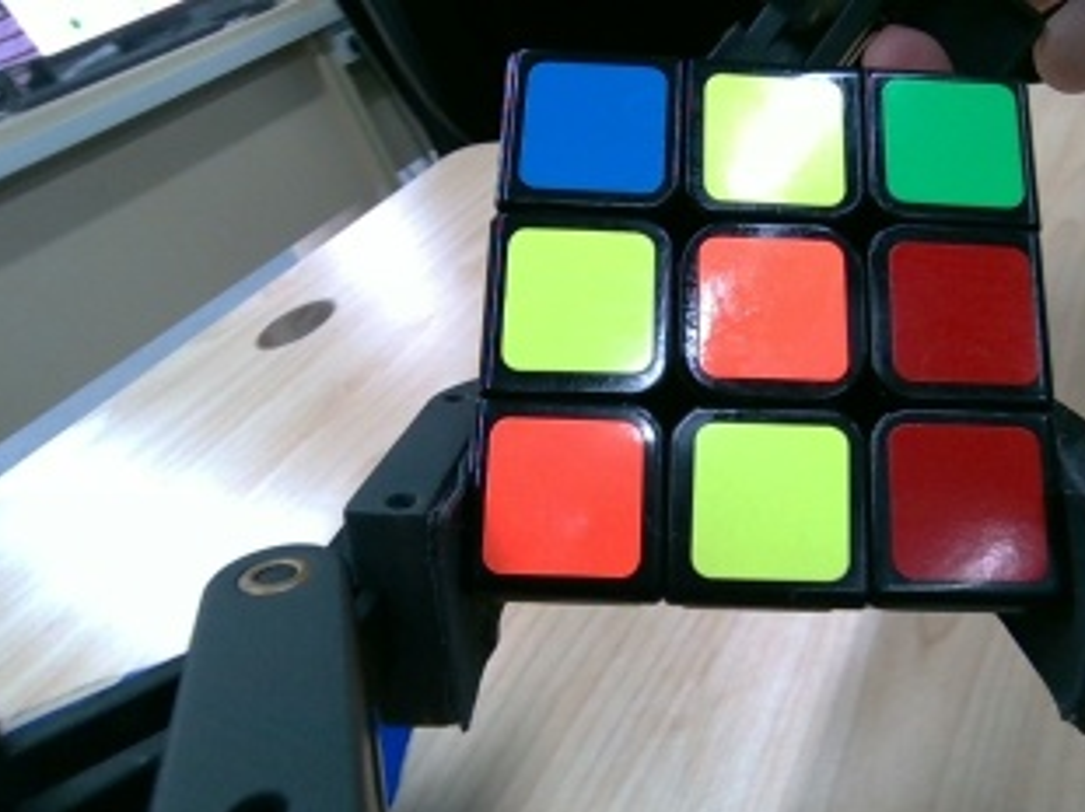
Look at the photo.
Q1. How wide do my fingers need to spread to hold the colour puzzle cube at (x=764, y=442)? (Unit: centimetres) Answer in JSON.
A1. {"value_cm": 6.2}

Q2. Depth of the colour puzzle cube at (x=764, y=442) from the viewer? (Unit: centimetres) Answer in JSON.
A2. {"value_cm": 7.9}

